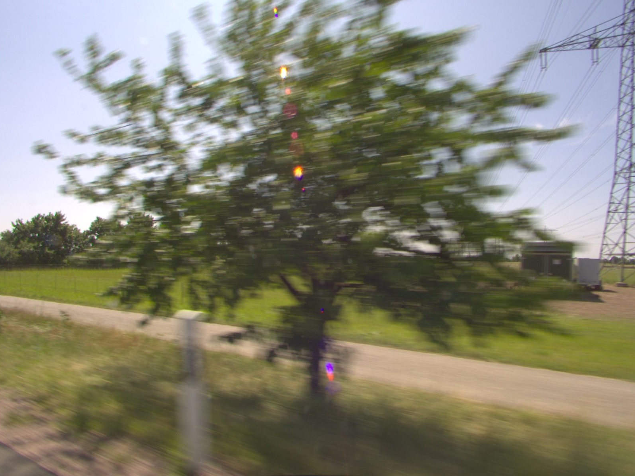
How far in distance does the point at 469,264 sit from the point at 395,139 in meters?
2.26

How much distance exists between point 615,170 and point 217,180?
46.9 metres

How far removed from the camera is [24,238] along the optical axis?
49367mm

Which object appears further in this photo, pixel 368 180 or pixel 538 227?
pixel 538 227

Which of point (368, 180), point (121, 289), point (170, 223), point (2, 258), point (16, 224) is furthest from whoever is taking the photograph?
point (16, 224)

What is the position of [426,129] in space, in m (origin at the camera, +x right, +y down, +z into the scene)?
(0.87, -0.83, 3.15)

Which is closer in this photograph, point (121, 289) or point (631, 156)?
point (121, 289)

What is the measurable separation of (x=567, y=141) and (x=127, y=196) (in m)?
5.92

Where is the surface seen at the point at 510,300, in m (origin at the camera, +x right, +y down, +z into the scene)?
(1.83, 0.57, 3.73)

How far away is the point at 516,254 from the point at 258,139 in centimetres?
425

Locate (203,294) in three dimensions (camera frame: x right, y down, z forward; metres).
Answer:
(-1.97, 0.94, 6.68)

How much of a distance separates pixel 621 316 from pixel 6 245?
5773cm

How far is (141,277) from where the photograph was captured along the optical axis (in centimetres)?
529

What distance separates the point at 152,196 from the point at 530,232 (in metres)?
4.84

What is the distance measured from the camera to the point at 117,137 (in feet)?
15.3

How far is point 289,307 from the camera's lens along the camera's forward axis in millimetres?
4669

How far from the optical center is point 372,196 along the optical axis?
12.1 ft

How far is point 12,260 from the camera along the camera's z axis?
46553 mm

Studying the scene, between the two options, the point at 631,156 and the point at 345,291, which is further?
the point at 631,156

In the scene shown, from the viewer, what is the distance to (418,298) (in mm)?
4200

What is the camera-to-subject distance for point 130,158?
15.9ft

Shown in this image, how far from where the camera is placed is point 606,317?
16.9 m

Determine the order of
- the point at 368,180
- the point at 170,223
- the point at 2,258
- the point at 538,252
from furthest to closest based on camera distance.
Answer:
the point at 2,258, the point at 538,252, the point at 170,223, the point at 368,180
